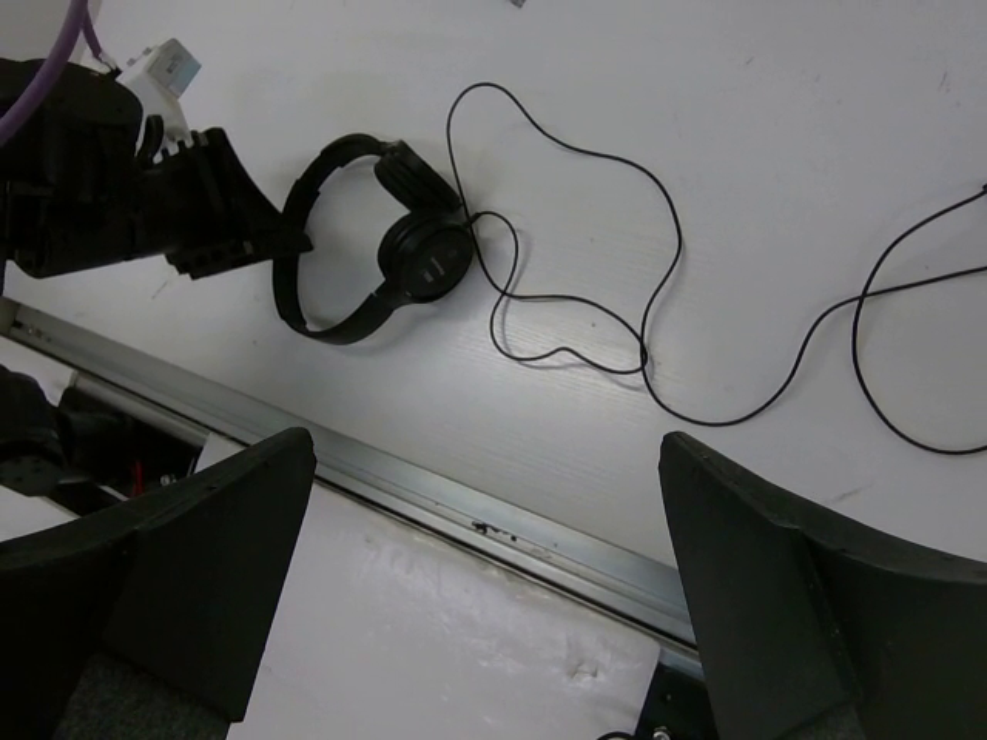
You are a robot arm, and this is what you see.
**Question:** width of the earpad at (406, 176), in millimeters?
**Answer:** 32 mm

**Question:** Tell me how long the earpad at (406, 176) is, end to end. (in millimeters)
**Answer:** 59 mm

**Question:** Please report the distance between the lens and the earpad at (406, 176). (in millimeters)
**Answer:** 426 mm

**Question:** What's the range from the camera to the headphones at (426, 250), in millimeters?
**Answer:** 417 mm

